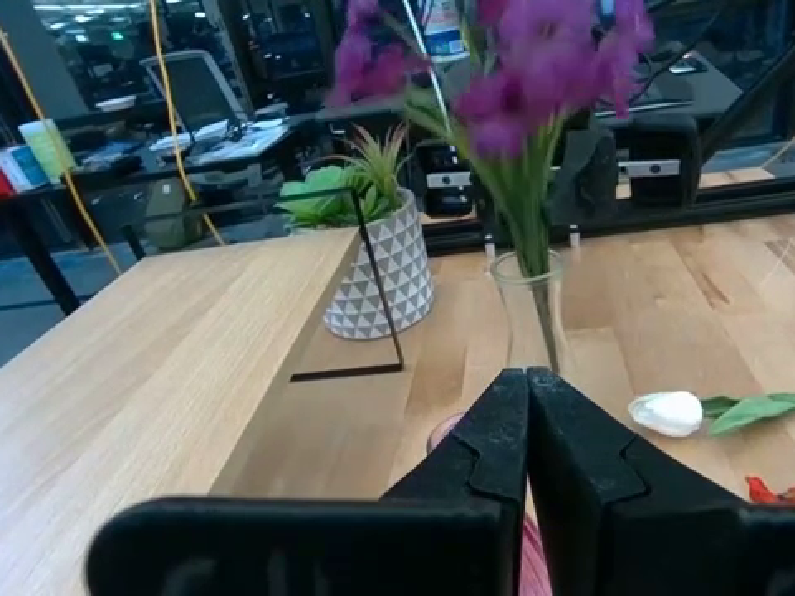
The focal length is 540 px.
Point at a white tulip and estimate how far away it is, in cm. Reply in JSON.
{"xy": [668, 413], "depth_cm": 36.9}
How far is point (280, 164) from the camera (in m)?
1.958
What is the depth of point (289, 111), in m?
2.335
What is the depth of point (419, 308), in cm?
58.4
